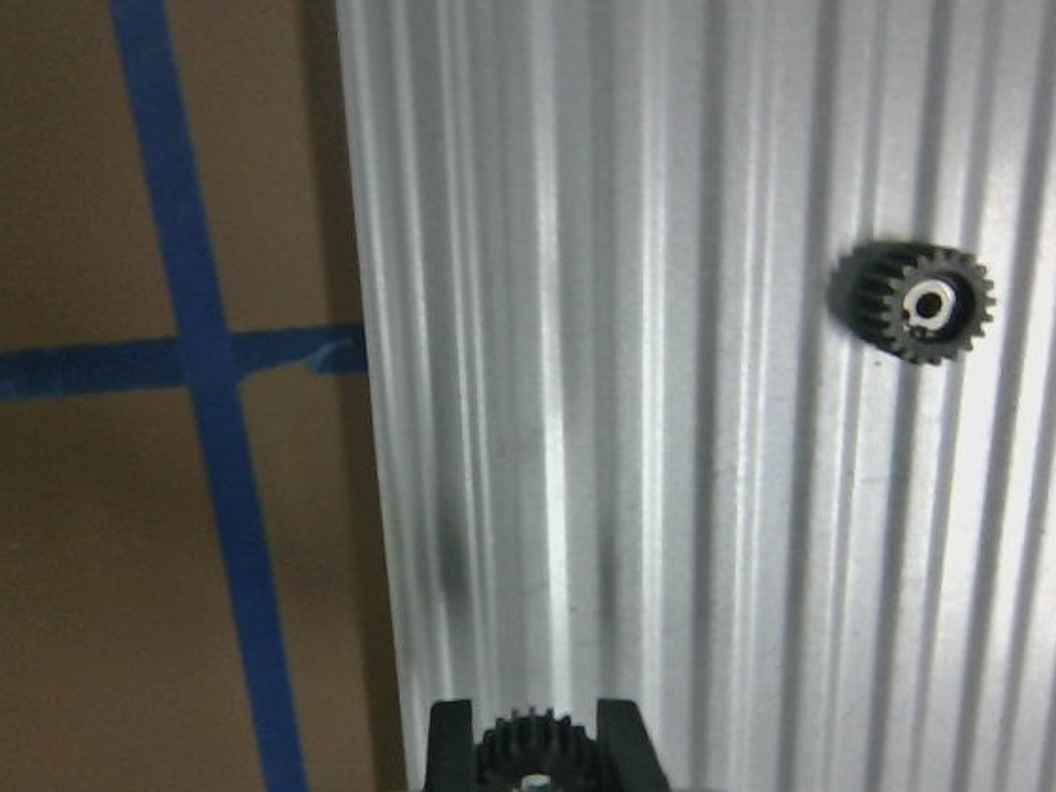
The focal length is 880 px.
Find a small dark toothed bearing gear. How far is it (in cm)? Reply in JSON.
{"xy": [921, 297], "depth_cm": 16.8}
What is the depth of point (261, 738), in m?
0.202
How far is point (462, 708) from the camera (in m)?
0.151
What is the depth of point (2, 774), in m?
0.204
